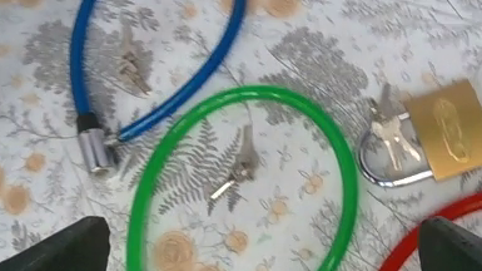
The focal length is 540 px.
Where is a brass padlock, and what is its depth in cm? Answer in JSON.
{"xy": [443, 114], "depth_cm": 40.3}
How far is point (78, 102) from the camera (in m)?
0.505
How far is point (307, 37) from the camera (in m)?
0.469
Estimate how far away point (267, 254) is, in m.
0.432
